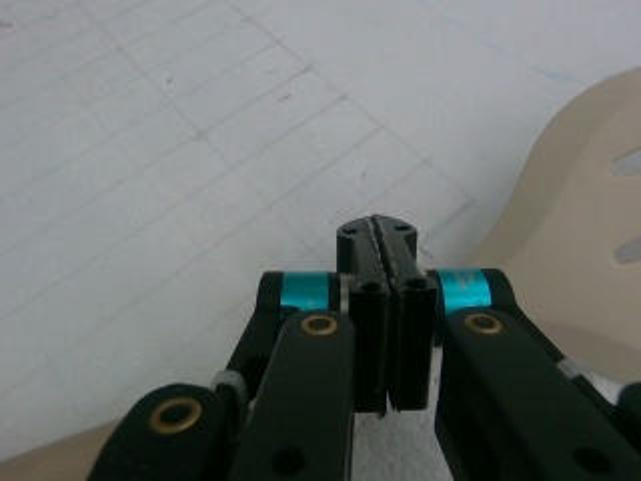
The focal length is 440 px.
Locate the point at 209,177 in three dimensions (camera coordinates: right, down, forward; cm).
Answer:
(-3.5, -2.0, 13.8)

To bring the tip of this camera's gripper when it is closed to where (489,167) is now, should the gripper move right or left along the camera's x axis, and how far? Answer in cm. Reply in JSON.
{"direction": "right", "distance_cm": 4.2}

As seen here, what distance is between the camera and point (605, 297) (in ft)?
0.287

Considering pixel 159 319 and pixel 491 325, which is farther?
pixel 159 319

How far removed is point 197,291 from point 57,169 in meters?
0.068

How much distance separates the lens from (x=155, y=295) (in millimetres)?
119

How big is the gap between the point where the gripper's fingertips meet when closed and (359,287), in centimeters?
4.1

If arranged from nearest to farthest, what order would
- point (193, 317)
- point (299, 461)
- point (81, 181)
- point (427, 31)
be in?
point (299, 461) < point (193, 317) < point (81, 181) < point (427, 31)

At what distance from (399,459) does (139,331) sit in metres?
0.072

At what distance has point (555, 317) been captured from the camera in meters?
0.090

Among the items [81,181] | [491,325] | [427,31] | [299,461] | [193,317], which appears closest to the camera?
[299,461]

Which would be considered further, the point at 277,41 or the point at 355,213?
the point at 277,41

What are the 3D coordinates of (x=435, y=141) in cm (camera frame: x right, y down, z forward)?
(3.7, -3.2, 14.1)

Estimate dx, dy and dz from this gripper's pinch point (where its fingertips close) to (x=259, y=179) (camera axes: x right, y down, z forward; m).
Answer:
(-0.030, -0.025, 0.024)

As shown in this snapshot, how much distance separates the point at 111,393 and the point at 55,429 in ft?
0.047

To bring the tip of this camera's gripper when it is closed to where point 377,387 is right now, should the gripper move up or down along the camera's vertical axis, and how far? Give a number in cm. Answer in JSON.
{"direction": "down", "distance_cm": 1.9}

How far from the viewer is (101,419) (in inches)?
4.11

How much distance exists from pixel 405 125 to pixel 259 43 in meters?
0.068

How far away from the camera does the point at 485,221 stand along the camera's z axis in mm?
126

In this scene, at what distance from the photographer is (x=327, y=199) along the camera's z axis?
0.432 feet

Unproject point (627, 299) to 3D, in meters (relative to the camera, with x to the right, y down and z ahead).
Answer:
(0.063, 0.012, 0.087)

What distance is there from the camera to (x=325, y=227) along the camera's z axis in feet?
0.416

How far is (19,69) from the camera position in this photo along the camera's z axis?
166 millimetres

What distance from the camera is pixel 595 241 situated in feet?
0.290

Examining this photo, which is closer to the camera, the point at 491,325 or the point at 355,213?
the point at 491,325

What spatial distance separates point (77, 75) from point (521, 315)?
0.564 ft

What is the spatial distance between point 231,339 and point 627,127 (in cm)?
10.3
